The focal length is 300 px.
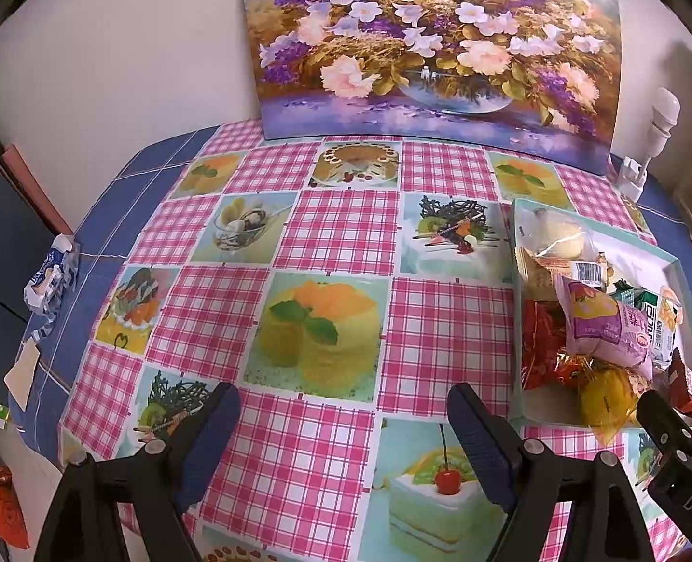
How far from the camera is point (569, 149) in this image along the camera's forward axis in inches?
13.61

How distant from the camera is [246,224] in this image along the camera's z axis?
1.156 feet

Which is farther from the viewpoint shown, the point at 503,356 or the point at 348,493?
the point at 503,356

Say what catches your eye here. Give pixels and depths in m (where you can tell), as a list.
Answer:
- small blue-and-white wrapper (51,277)
- tabletop (333,245): 0.313 m

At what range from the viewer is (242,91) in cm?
50.4

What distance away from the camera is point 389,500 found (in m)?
0.171

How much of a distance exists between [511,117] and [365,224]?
0.993ft

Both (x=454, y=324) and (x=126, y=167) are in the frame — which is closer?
(x=454, y=324)

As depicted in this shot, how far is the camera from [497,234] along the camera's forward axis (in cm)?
29.7

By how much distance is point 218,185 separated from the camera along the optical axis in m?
0.416

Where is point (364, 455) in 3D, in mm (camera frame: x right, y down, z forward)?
(14, 130, 195)

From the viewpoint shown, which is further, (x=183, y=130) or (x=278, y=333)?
(x=183, y=130)

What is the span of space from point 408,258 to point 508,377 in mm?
150

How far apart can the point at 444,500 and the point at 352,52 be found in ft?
1.770

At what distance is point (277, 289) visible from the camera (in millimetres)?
290

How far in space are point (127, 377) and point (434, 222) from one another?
15.27 inches

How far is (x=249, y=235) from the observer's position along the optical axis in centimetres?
34.1

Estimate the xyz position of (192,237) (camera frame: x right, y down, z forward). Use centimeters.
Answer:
(-20.5, -6.2, 35.8)
